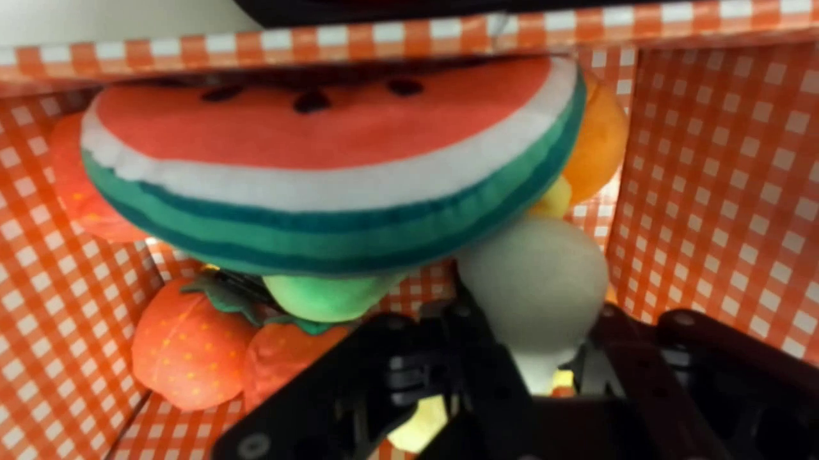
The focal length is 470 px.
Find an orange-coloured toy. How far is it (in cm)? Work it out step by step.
Position in the image: (192, 339)
Edge pixels: (161, 394), (220, 311)
Size in pixels = √((220 − 161)² + (394 − 311)²) = 102 px
Real size ≈ 4.2 cm
Distance = focal length × real size ÷ size in pixels = 470 × 4.2 ÷ 102 = 19.4 cm
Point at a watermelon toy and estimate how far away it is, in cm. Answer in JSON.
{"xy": [342, 181], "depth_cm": 10.0}
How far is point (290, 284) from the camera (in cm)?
16.0
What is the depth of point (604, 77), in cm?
18.5
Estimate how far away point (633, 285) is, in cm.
20.5
